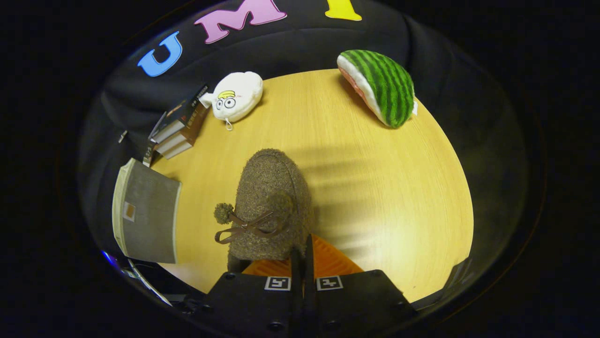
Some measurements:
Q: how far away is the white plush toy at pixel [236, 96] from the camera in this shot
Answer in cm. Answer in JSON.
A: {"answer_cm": 32.4}
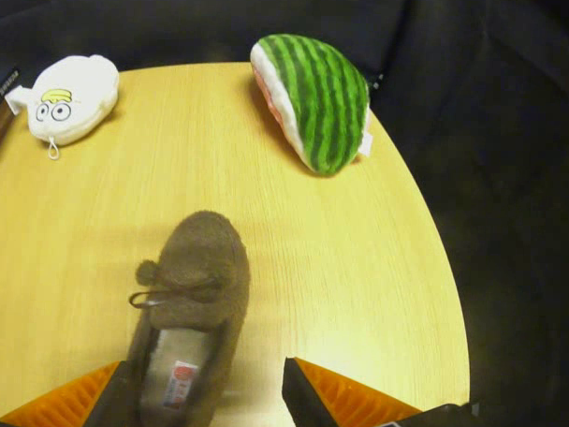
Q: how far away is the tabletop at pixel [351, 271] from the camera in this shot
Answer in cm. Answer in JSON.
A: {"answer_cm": 32.1}
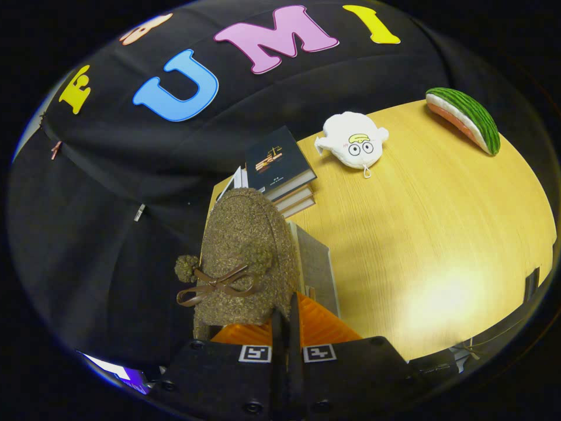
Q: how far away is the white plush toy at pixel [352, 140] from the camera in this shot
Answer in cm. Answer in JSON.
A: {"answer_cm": 42.2}
